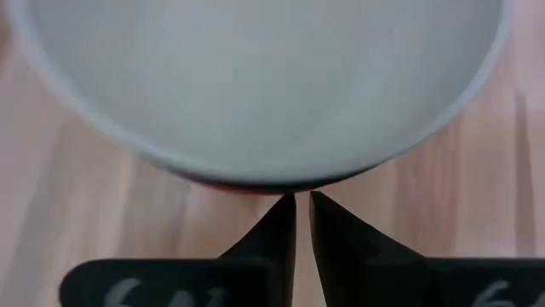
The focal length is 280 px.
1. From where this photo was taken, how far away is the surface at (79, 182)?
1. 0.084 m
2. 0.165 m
2. 0.165 m
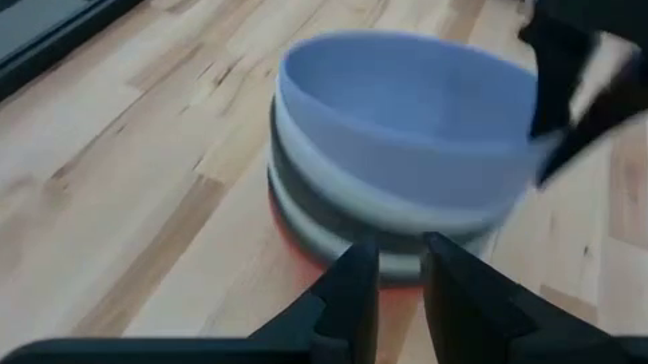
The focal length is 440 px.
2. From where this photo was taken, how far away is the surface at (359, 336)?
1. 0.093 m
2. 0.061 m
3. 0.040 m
2. 0.061 m
